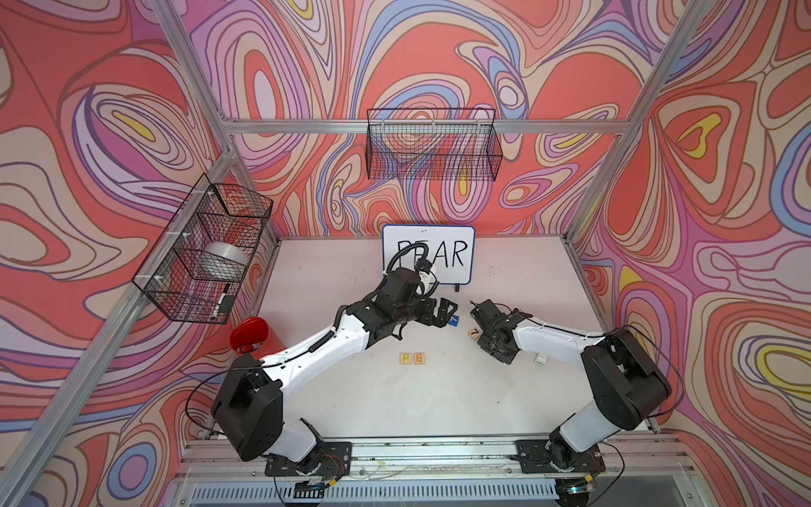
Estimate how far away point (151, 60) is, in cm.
68.2
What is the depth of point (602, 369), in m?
0.46
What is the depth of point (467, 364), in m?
0.90
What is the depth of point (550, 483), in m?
0.72
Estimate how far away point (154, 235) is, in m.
0.66
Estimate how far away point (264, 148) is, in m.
0.97
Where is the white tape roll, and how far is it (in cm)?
(221, 259), 70.6 cm
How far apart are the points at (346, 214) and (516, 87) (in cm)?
69.6
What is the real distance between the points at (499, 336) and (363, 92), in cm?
74.1
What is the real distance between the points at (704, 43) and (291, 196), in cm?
119.7
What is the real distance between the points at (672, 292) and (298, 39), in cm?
112.8
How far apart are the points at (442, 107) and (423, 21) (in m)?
0.21
